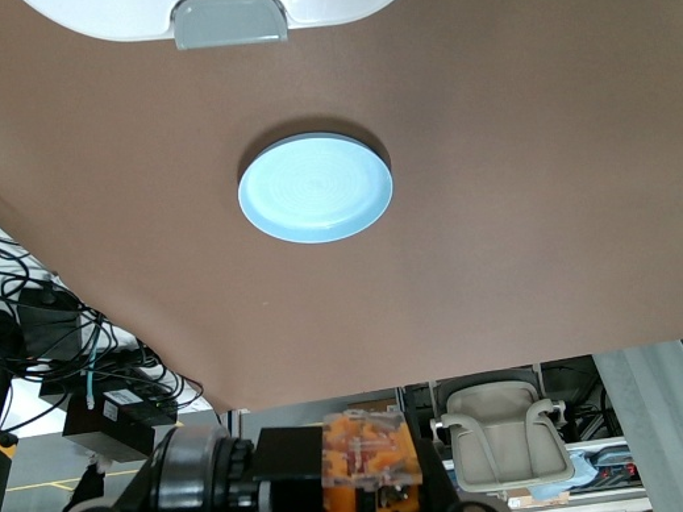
Prompt: Assess if the surface at (238, 395) is at a larger distance from the camera than the surface at (619, 120). Answer yes or no.
Response: yes

Prompt: For the log: distance between the surface at (634, 309) and the surface at (508, 441)?
Response: 1.36 m

Prompt: At what distance from the camera does the surface at (634, 309) appear?
Response: 1.04 m

Prompt: Tell me the distance between the surface at (238, 395) and the surface at (669, 369).
Response: 1.38 m

Prompt: How much deeper does the surface at (508, 441) sit in the image than the surface at (673, 366)?
Response: 0.57 m

Prompt: Note to self: check how much farther the surface at (669, 369) is from the camera than the surface at (436, 496).
Response: 1.53 m

Prompt: What's the straight distance from the surface at (436, 496) over to the surface at (619, 120)?
Response: 0.61 m

